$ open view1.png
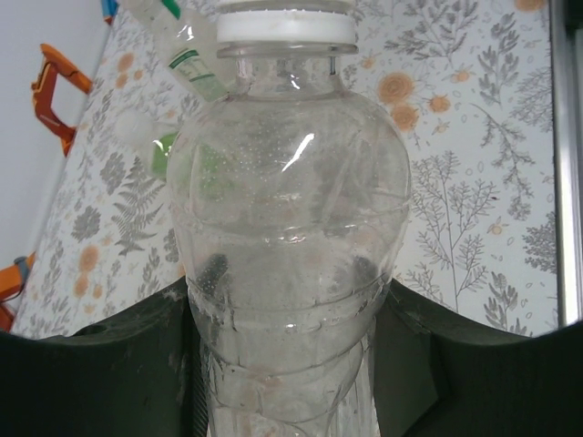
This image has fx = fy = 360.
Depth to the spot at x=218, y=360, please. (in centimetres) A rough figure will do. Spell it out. eight centimetres
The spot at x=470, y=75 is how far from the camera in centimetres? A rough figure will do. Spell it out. thirty-seven centimetres
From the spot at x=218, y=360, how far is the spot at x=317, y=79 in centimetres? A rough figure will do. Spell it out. seven centimetres
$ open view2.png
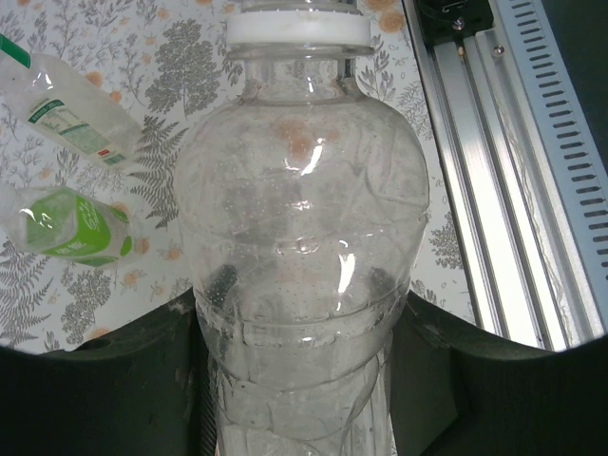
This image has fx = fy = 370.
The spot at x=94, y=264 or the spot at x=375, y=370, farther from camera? the spot at x=94, y=264
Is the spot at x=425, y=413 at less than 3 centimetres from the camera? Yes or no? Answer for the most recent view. no
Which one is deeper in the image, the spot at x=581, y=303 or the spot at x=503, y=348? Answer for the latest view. the spot at x=581, y=303
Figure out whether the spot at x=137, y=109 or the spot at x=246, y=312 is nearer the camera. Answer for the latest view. the spot at x=246, y=312
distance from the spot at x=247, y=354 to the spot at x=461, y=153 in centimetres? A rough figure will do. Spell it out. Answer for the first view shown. thirty-five centimetres
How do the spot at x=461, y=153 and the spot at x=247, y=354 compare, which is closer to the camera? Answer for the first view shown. the spot at x=247, y=354
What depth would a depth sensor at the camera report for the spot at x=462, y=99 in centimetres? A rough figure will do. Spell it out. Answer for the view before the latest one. thirty-seven centimetres
